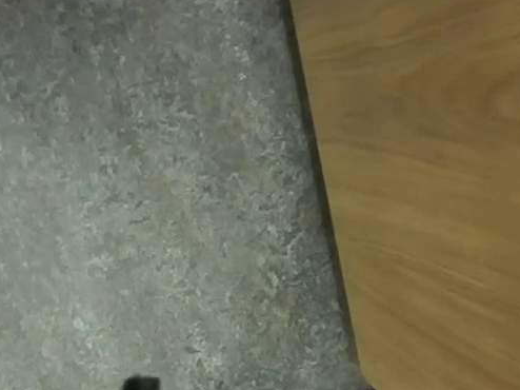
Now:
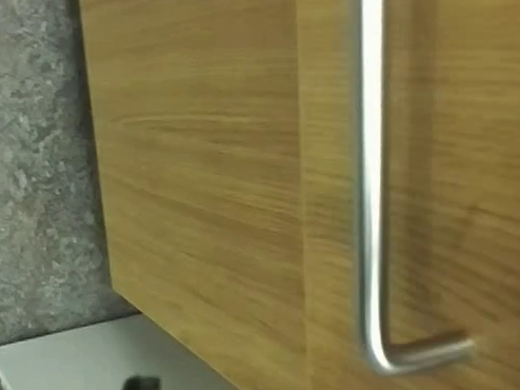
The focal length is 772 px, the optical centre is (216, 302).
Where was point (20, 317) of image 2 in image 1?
out of view
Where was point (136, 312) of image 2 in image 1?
[383, 384]
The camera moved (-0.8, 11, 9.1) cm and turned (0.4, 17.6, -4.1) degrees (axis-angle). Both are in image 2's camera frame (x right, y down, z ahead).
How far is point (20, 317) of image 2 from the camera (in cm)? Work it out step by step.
Match in image 1: out of view, so can't triangulate
Estimated depth ≈ 90.7 cm
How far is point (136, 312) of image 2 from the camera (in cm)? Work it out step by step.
Match in image 1: (383, 384)
Lens distortion: small
Without the rotation = (383, 384) rotated by (-0.4, -17.6, 4.1) degrees = (137, 391)
Parallax in y = 391 - 312 = 79 px
Pixels from centre = 391 - 302 = 89 px
Depth = (focal length * move down - pixels from centre * move ahead) / parallax = (772 * 11 - 89 * 9.1) / 79 = (8492 - 809.9) / 79 = 7682.1 / 79 = 97.2 cm
